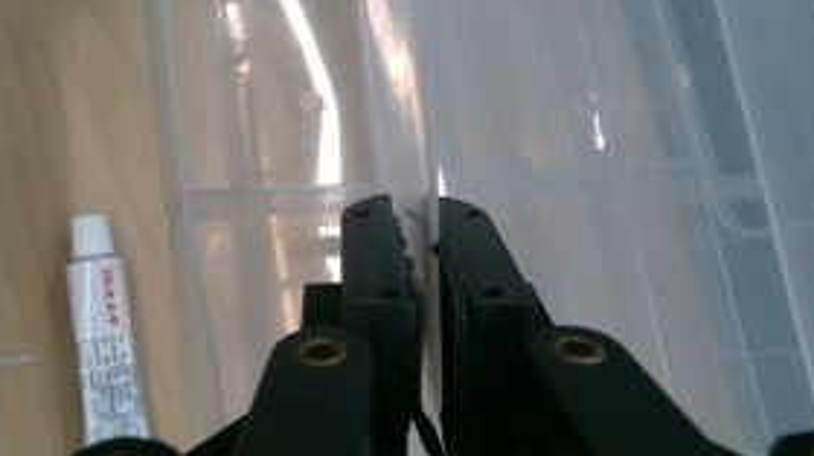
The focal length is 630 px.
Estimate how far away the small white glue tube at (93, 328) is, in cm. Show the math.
Actual size ~ 1.9 cm
Edges: (73, 331), (127, 324)
Apparent size = sqrt((127 - 73)**2 + (331 - 324)**2) = 54 px
Depth = focal length * actual size / apparent size = 630 * 1.9 / 54 = 22.2 cm
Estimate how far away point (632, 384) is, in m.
0.065
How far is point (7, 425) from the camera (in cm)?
22.9
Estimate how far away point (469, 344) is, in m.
0.078
